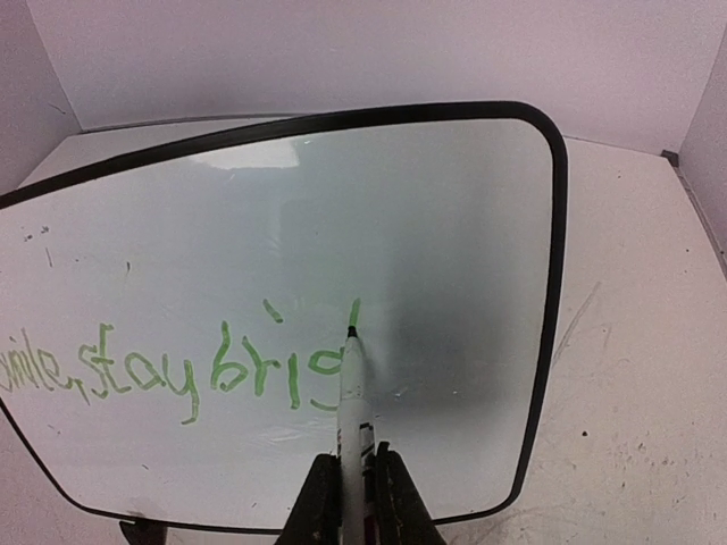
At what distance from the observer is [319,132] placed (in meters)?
0.113

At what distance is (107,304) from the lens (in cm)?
13.5

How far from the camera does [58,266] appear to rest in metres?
0.129

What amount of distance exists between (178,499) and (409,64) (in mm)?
541

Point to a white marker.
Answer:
(353,392)

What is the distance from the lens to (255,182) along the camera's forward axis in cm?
11.9

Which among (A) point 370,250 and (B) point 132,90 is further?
(B) point 132,90

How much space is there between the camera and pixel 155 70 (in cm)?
56.3

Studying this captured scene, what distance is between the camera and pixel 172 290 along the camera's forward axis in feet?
0.436

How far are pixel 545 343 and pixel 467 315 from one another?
0.038 metres

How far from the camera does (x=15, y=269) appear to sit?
13.1 centimetres

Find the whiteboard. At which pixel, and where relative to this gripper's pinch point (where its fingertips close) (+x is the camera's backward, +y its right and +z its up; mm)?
(454, 216), offset (-29, 30, 71)

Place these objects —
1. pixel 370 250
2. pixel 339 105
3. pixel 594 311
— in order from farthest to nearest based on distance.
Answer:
1. pixel 339 105
2. pixel 594 311
3. pixel 370 250

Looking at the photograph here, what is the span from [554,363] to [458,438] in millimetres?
148

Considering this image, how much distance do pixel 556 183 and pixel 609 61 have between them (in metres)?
0.450

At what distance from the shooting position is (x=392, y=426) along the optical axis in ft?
0.510

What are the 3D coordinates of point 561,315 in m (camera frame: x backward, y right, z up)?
(-0.288, 0.168, -0.031)

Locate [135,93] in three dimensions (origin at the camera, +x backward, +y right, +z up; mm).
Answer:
(-610, -419, 351)

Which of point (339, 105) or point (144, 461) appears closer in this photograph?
point (144, 461)
